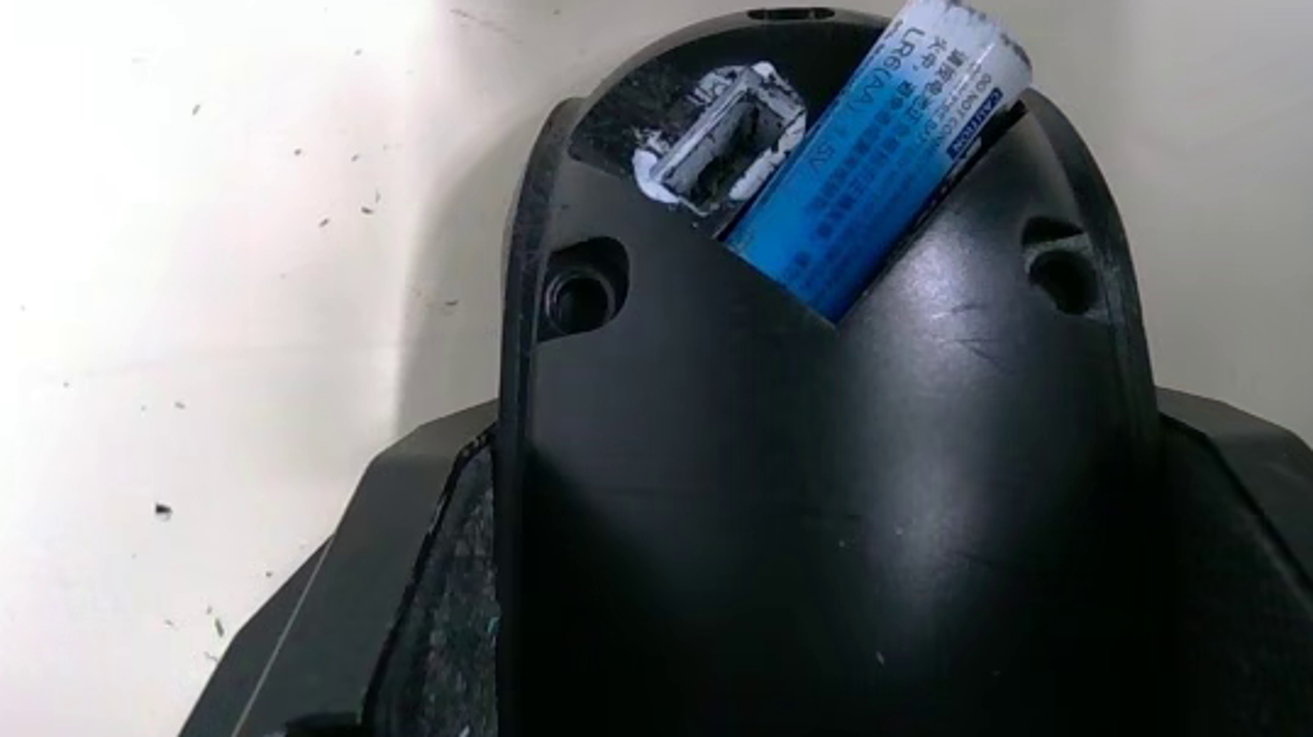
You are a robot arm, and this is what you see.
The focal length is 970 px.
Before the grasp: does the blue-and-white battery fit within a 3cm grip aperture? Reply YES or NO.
YES.
